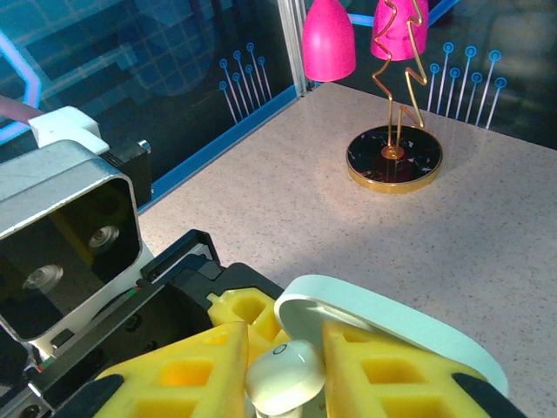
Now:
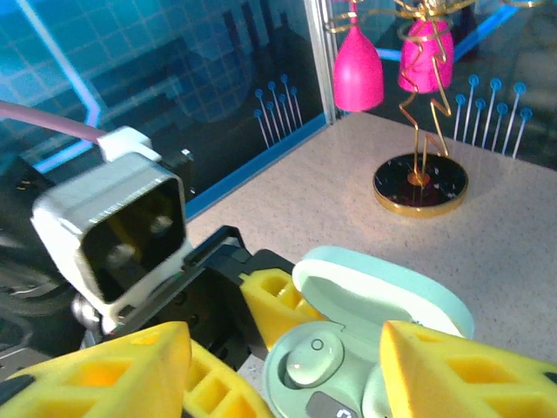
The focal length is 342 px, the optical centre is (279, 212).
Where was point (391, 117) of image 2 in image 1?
[363, 88]
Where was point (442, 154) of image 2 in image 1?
[417, 126]
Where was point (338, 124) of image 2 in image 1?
[309, 96]
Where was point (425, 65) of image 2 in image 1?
[399, 31]
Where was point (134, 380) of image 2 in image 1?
on the gripper
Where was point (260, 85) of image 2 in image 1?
[225, 55]
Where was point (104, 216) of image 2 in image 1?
moved
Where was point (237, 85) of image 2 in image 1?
[198, 54]
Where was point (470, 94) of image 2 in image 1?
[444, 62]
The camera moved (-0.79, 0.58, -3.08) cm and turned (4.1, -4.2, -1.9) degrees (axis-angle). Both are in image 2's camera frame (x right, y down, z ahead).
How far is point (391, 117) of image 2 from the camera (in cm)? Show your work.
Same point in image 1: (363, 88)
Lens distortion: small
Without the rotation = (363, 88) rotated by (-4.1, 4.2, 1.9) degrees = (392, 116)
Disparity in x = 392 - 391 = 1 px, too small to triangulate
Depth ≈ 77.9 cm
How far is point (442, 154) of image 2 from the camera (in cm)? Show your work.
Same point in image 1: (417, 126)
Lens distortion: small
Without the rotation = (417, 126) rotated by (-4.1, 4.2, 1.9) degrees = (447, 154)
Disparity in x = 447 - 442 = 5 px, too small to triangulate
Depth ≈ 64.5 cm
